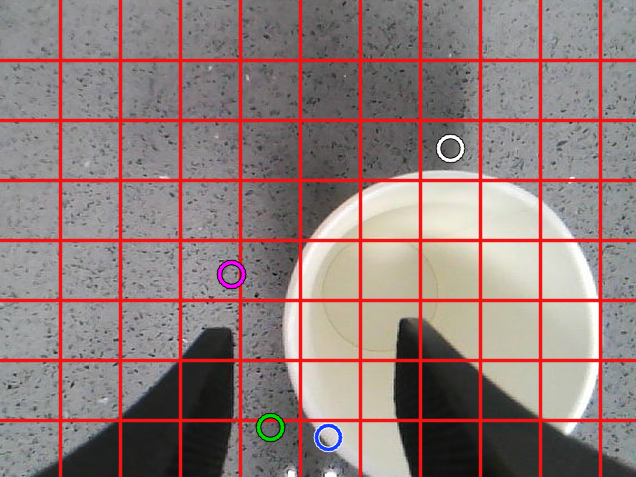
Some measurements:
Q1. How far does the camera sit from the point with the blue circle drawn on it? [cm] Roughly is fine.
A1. 15

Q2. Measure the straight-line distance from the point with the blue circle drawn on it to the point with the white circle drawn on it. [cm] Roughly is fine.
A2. 18

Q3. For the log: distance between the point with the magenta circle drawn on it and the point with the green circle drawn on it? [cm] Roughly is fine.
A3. 8

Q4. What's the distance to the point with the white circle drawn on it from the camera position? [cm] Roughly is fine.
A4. 29

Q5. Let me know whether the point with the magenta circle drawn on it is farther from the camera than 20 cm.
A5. yep

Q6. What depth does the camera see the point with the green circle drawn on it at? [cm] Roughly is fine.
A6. 28

